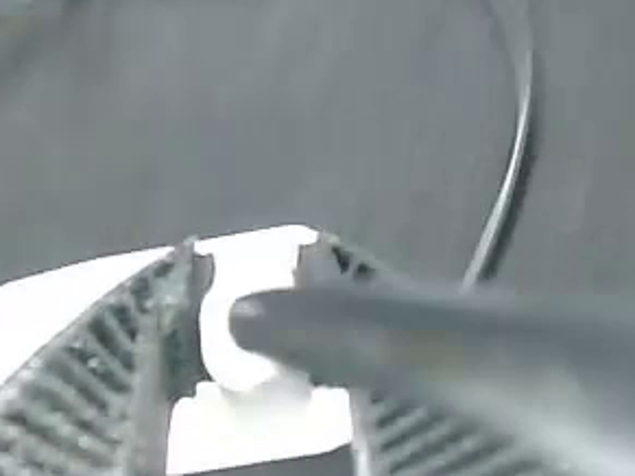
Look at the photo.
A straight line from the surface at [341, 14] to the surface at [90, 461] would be 0.148 m long.
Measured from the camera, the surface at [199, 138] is 0.214 m away.
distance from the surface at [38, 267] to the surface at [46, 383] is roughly 0.111 m
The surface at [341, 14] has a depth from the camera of 0.221 m.
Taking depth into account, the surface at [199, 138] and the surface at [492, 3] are 0.073 m apart.
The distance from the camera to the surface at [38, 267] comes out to 0.208 m.
